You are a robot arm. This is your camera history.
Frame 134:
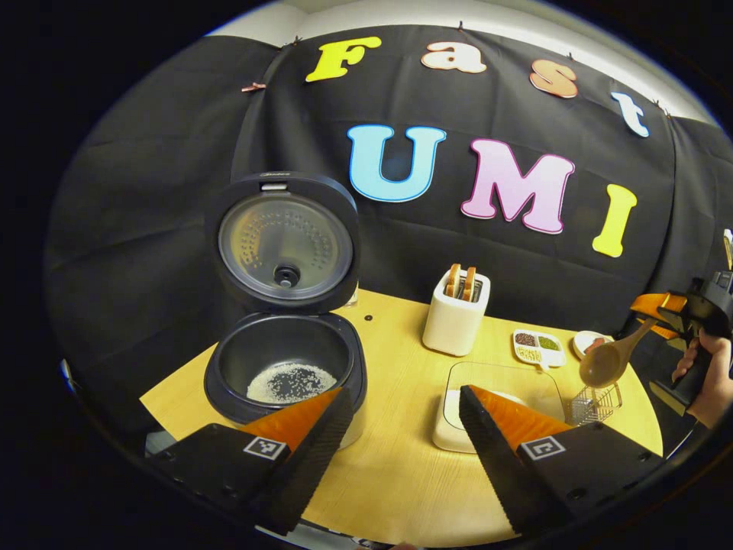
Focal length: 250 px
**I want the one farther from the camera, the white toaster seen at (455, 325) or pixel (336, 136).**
Pixel (336, 136)

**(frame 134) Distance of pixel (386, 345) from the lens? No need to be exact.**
Roughly 0.58 m

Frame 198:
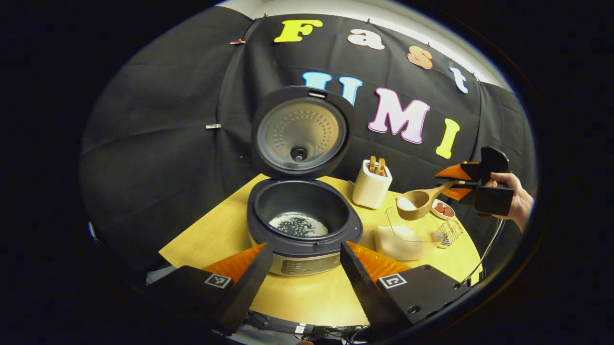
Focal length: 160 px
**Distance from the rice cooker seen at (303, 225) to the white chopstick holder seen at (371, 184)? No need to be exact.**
Roughly 0.33 m

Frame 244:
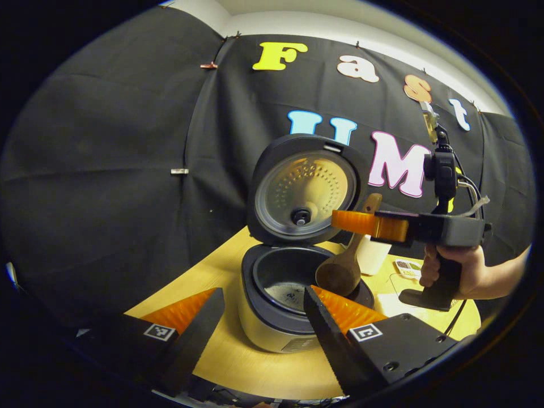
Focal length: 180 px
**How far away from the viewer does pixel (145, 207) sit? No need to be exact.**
Roughly 0.66 m

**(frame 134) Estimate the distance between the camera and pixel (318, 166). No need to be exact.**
Roughly 0.80 m

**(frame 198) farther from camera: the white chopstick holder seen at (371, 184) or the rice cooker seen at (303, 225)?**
The white chopstick holder

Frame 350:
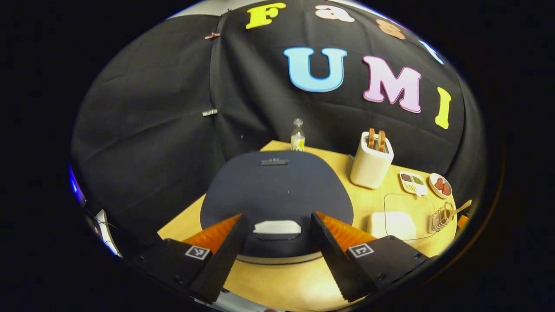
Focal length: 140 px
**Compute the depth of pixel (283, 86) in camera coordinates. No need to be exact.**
Roughly 0.66 m

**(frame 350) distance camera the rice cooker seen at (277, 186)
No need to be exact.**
Roughly 0.19 m

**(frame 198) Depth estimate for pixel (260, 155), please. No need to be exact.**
Roughly 0.34 m

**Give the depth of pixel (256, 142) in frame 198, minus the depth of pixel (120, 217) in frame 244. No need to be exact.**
-0.21 m

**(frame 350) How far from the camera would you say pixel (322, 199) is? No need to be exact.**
Roughly 0.17 m

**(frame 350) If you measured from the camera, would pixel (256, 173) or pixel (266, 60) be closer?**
Pixel (256, 173)

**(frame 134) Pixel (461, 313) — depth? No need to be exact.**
Roughly 0.49 m

